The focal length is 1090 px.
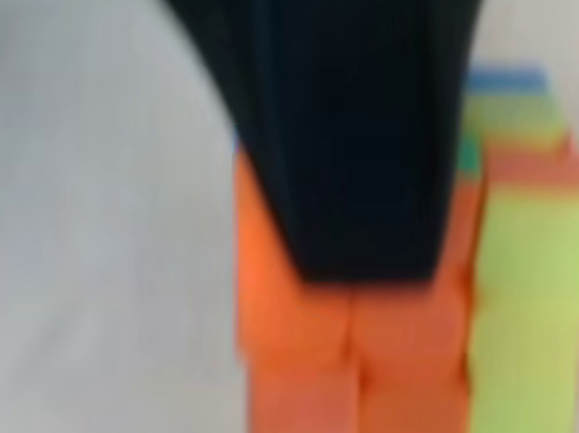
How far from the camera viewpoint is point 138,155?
0.432m

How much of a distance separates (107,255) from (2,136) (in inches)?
2.48

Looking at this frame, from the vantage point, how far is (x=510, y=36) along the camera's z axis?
0.450 metres

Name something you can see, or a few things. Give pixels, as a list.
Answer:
- cube (415,325)

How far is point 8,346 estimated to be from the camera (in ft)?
1.319

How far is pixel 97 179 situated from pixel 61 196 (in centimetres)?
1.5

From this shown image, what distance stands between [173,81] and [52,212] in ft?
0.236

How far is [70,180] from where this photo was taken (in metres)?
0.425

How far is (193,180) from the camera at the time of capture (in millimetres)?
432

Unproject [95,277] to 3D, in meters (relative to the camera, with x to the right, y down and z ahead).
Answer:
(-0.072, 0.023, 0.414)

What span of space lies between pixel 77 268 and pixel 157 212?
0.120 ft

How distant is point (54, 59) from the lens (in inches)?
17.37

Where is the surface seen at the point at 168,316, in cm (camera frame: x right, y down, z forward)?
(-4.5, 3.7, 41.0)

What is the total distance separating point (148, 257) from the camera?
0.418 meters

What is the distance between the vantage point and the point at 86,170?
1.402 feet
